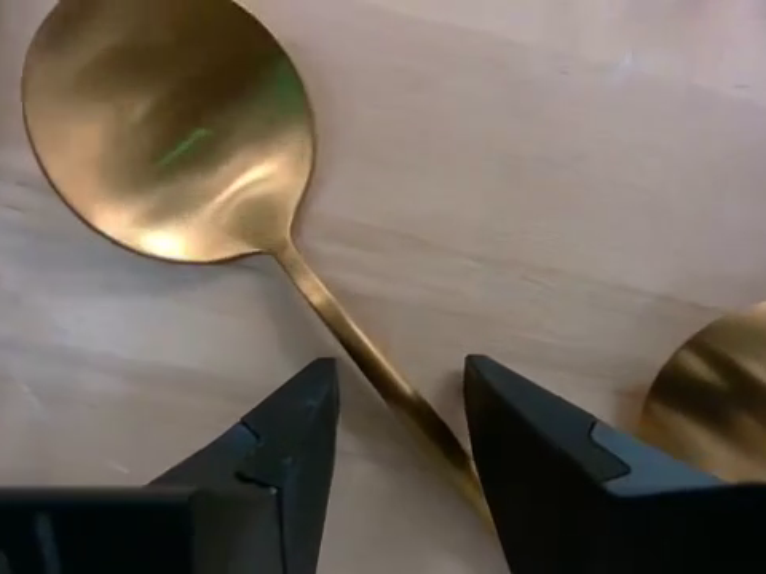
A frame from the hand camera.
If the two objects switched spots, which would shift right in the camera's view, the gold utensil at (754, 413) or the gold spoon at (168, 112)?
the gold spoon
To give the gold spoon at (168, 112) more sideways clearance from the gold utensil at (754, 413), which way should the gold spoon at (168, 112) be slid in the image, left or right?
left
